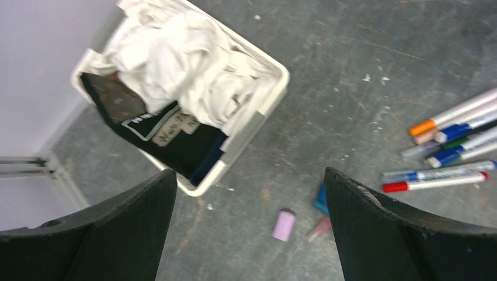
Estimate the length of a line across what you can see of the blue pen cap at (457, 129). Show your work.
Physical size: about 3.2 cm
Endpoints: (446, 135), (469, 125)
Size in pixels = sqrt((469 - 446)^2 + (135 - 125)^2) = 25 px
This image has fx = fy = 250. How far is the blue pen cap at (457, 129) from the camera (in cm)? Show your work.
Depth = focal length * physical size / size in pixels = 250 * 3.2 / 25 = 32.0 cm
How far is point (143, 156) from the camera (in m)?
0.45
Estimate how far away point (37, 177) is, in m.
0.51
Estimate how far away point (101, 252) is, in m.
0.07
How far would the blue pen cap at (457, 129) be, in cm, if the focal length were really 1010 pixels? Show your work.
Depth = focal length * physical size / size in pixels = 1010 * 3.2 / 25 = 129.3 cm
